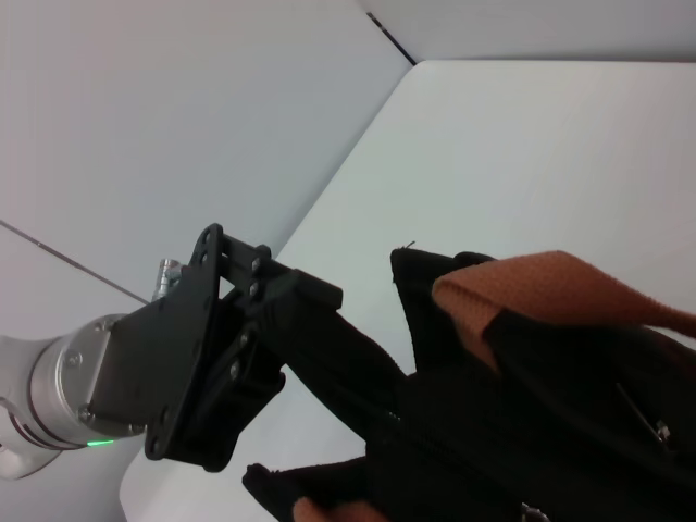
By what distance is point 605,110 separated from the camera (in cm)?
52.0

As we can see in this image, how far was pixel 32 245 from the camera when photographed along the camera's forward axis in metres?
0.659

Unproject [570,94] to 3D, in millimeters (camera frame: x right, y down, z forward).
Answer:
(181, -142, 559)

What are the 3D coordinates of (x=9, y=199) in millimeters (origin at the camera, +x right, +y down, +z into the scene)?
(-331, -61, 637)

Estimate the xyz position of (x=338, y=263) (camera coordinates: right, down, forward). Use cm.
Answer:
(-1.6, 0.1, 66.0)

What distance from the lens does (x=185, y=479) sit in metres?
0.643

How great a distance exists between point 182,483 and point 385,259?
0.294 meters

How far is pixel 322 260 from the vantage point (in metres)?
0.683

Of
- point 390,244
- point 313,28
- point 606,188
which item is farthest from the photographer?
point 313,28

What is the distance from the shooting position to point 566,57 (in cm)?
60.7

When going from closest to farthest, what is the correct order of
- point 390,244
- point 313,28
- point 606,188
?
point 606,188 < point 390,244 < point 313,28

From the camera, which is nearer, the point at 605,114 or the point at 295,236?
the point at 605,114

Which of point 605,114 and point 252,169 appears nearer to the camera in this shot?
point 605,114

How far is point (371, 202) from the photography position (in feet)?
2.229

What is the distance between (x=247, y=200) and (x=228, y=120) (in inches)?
3.67

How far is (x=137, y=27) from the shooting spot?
0.649 m

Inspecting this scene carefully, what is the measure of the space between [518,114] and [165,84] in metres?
0.353

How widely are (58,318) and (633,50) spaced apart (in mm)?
602

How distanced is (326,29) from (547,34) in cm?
26.4

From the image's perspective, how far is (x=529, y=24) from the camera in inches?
23.49

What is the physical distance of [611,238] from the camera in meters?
0.449

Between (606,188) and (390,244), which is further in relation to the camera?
(390,244)

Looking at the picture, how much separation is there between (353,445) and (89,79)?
428mm
